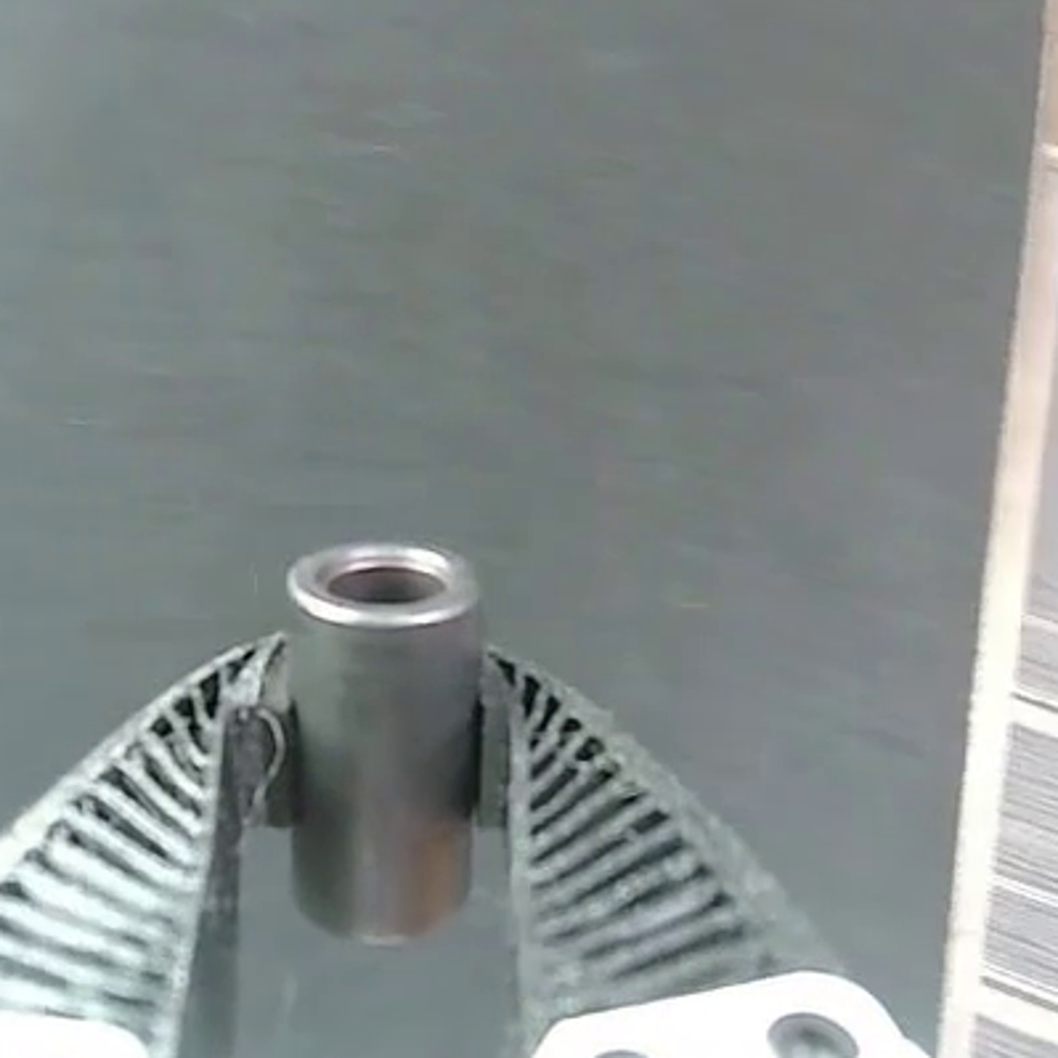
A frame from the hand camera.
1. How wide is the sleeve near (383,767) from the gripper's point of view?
Approx. 20 mm
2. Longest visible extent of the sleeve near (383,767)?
Approx. 41 mm
